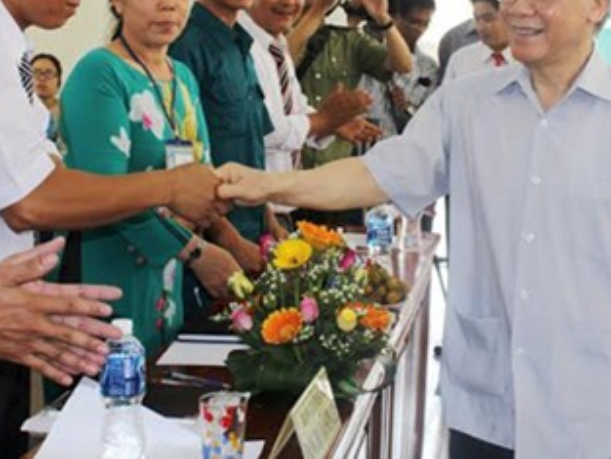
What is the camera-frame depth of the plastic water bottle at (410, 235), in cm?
335.2
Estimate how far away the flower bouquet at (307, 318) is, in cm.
184.5
